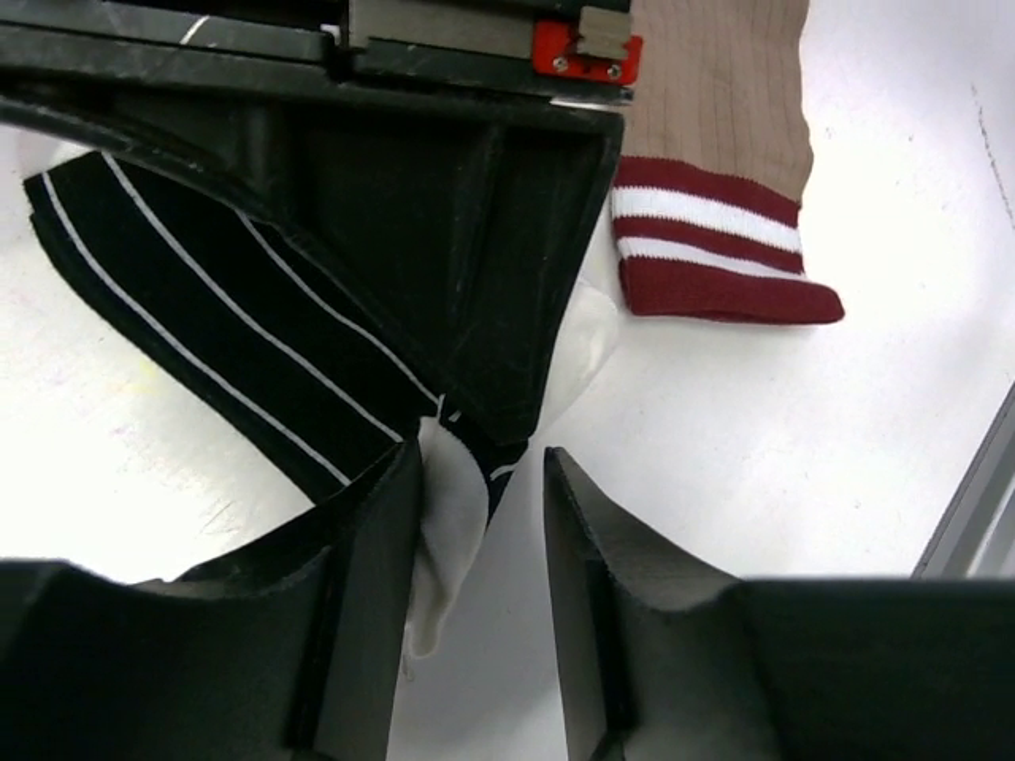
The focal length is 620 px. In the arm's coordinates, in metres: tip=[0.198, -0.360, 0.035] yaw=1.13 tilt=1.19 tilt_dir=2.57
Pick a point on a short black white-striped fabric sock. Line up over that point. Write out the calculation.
Short black white-striped fabric sock: pixel (199, 284)
Spot straight below the gripper: (480, 458)
Error right in the image ≈ -0.071 m
Error up in the image ≈ 0.044 m
Image right, in the arm's axes = (cos(yaw), sin(yaw)) = (cos(1.13), sin(1.13)) = (0.427, 0.904)
Image up, in the arm's axes = (-sin(yaw), cos(yaw)) = (-0.904, 0.427)
Move = error right * image right + error up * image up = -0.071 * (0.427, 0.904) + 0.044 * (-0.904, 0.427) = (-0.070, -0.045) m
Goal = tip + move = (0.198, -0.360) + (-0.070, -0.045) = (0.128, -0.405) m
Length of the move = sqrt((-0.070)^2 + (-0.045)^2) = 0.083 m
Lined up before the move (within 0.02 m)? 0.083 >= 0.02, so no
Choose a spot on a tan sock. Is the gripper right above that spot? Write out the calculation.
Tan sock: pixel (714, 175)
Spot straight below the gripper: (480, 458)
Error right in the image ≈ 0.083 m
Error up in the image ≈ 0.105 m
Image right, in the arm's axes = (cos(yaw), sin(yaw)) = (cos(1.13), sin(1.13)) = (0.427, 0.904)
Image up, in the arm's axes = (-sin(yaw), cos(yaw)) = (-0.904, 0.427)
Move = error right * image right + error up * image up = 0.083 * (0.427, 0.904) + 0.105 * (-0.904, 0.427) = (-0.059, 0.120) m
Goal = tip + move = (0.198, -0.360) + (-0.059, 0.120) = (0.139, -0.240) m
Length of the move = sqrt((-0.059)^2 + 0.120^2) = 0.134 m
Lined up (within 0.02 m)? 0.134 >= 0.02, so no
